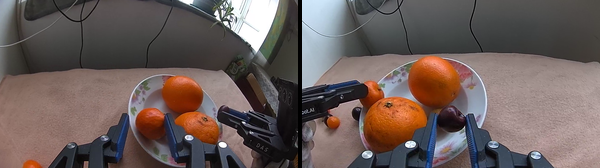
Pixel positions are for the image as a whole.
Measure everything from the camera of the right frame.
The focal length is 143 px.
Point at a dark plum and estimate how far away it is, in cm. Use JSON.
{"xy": [452, 118], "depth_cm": 11.1}
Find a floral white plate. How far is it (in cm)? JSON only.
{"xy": [479, 95], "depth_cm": 17.1}
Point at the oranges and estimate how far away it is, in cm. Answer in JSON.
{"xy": [394, 123], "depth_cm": 11.8}
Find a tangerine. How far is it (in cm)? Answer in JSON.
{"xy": [373, 94], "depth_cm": 17.3}
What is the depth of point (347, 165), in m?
0.144
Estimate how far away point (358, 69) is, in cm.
34.2
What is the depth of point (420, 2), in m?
0.365
